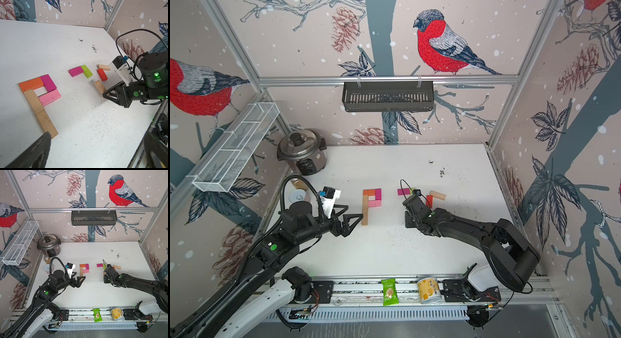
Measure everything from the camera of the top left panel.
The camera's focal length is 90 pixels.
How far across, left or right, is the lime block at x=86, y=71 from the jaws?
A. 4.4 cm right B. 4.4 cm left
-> B
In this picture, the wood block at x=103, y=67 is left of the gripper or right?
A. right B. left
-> A
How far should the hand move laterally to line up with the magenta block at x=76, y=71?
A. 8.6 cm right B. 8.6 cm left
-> B
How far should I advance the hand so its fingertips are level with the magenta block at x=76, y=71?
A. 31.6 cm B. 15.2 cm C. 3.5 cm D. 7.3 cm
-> A
